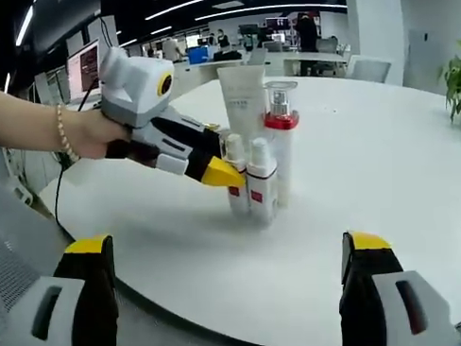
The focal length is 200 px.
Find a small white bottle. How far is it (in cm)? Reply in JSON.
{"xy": [262, 167], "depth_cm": 20.5}
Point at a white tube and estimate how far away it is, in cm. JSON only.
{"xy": [241, 81], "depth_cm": 23.2}
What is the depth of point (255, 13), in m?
4.843
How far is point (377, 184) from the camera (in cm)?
26.2
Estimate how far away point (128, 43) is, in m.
4.666
